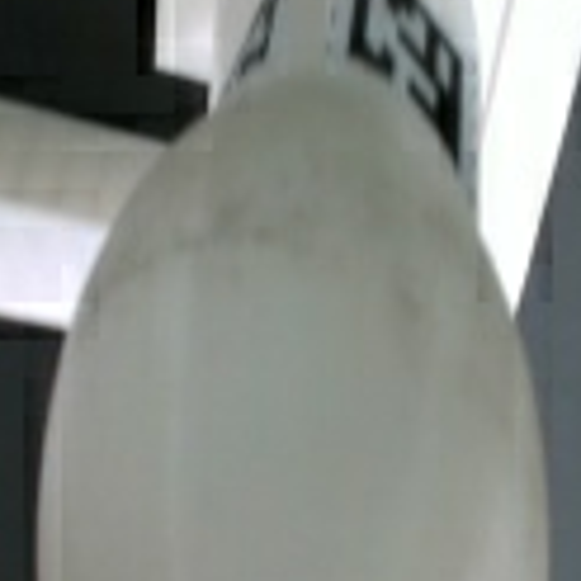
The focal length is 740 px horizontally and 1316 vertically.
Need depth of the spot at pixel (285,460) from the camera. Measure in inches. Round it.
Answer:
3
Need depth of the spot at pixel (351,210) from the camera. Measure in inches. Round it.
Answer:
3
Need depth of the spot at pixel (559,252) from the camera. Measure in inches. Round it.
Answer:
9
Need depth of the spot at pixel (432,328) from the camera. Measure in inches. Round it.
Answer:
3
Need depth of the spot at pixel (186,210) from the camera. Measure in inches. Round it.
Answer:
3
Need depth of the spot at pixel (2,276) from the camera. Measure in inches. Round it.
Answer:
8
